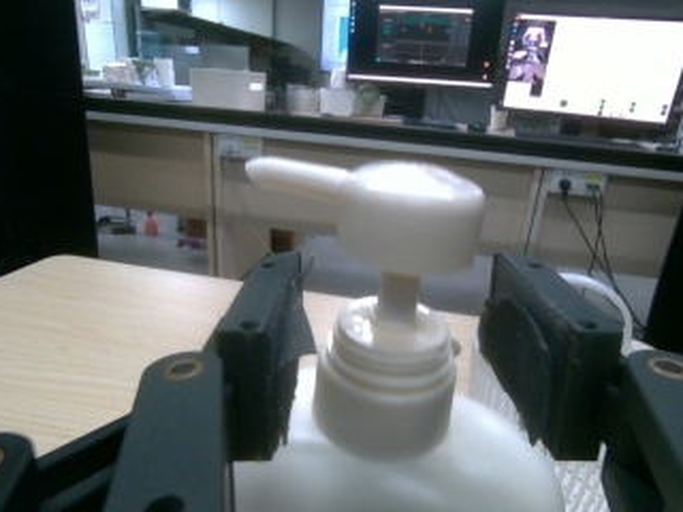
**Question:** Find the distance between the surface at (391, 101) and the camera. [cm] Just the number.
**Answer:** 203.7

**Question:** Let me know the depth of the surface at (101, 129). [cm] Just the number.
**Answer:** 182.1

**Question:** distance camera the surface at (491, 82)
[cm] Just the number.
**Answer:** 178.8

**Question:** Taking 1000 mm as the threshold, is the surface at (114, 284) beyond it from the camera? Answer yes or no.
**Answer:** no

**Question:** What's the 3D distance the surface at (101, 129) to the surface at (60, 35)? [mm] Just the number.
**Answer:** 641

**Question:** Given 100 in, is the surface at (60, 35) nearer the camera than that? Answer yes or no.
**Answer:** yes

